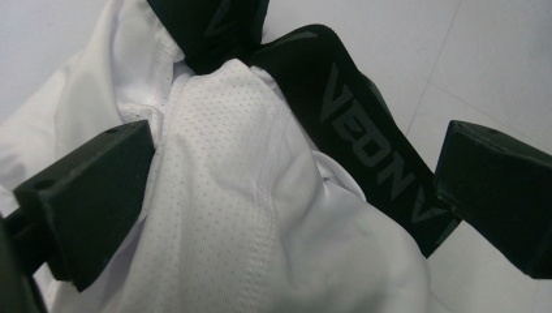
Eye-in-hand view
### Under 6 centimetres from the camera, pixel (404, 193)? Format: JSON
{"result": false}

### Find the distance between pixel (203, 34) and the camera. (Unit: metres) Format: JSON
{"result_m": 0.107}

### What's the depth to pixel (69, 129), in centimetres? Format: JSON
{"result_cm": 8.6}

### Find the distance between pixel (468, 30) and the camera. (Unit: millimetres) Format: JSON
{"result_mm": 201}

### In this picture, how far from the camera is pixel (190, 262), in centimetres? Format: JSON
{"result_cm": 6.8}

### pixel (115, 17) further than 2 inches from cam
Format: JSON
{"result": true}

